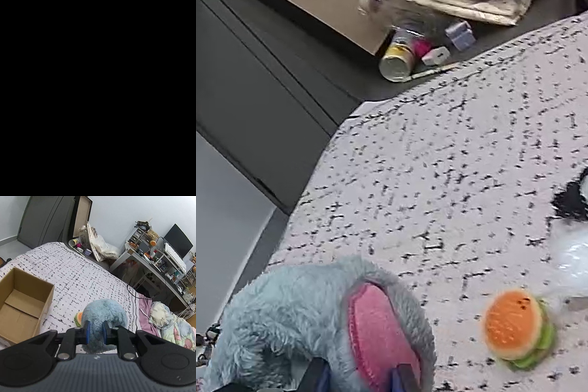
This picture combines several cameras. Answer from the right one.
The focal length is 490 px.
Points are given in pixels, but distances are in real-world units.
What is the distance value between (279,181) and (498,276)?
1520 millimetres

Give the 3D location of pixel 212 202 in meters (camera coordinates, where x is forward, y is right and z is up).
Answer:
(1.683, -0.646, -0.013)

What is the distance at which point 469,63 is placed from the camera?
2.321ft

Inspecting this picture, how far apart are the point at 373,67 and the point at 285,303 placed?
0.866 m

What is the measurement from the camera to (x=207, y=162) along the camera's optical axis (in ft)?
5.620

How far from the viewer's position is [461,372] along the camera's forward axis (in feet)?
1.170

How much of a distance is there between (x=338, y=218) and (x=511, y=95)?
0.275 m

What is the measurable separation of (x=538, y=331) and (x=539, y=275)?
74mm

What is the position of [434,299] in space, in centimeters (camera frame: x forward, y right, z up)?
(42.8, 3.8, -9.1)

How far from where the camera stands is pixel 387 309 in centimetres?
14.3

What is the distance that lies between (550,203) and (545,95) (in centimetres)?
17.9

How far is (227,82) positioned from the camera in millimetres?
1529

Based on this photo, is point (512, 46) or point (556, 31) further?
point (512, 46)

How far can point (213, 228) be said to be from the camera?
5.438ft

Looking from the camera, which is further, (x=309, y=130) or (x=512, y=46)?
(x=309, y=130)

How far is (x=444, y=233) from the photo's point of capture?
0.488 metres

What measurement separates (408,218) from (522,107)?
0.616 ft

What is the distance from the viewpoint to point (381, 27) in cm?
99.9

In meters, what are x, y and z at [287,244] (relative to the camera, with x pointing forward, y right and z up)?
(0.681, -0.148, -0.067)

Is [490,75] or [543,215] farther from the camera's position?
[490,75]

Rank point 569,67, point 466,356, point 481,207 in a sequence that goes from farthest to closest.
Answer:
point 569,67, point 481,207, point 466,356

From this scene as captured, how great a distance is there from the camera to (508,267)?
1.309 ft

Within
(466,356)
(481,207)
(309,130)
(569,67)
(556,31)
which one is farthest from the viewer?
(309,130)
